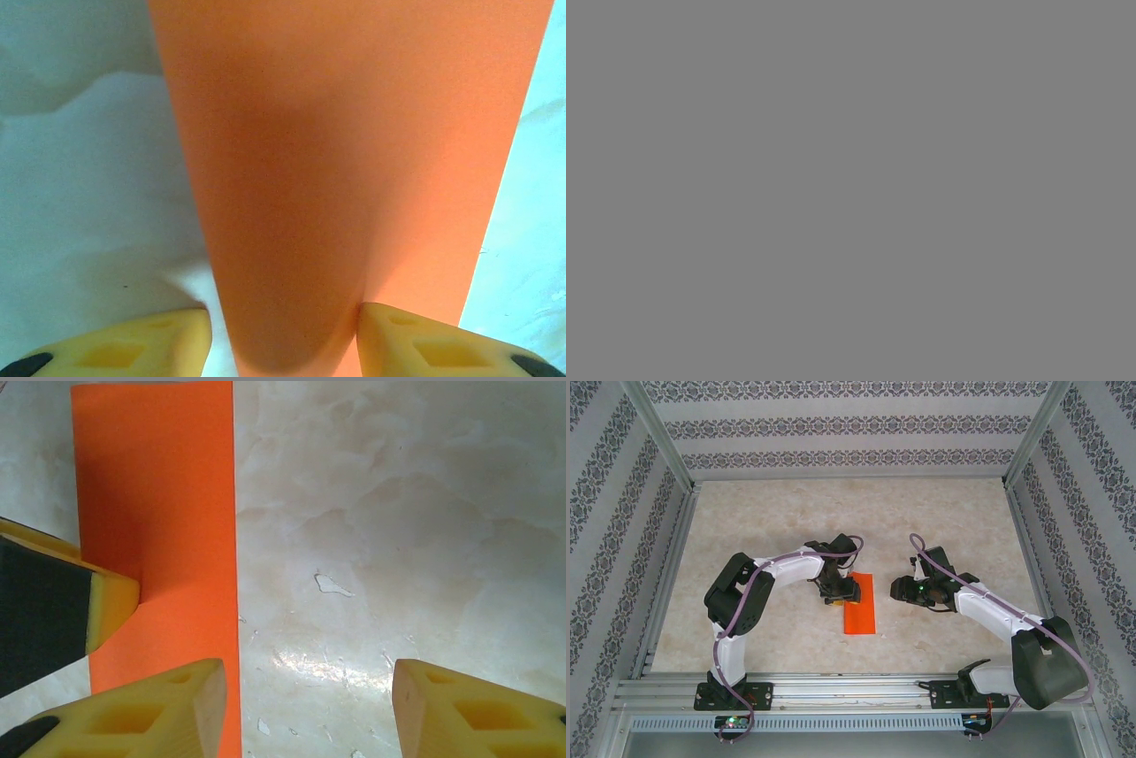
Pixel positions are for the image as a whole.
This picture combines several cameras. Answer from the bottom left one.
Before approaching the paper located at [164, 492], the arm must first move 7 cm to the left and 1 cm up.
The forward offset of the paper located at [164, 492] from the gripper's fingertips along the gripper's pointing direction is 11 cm.
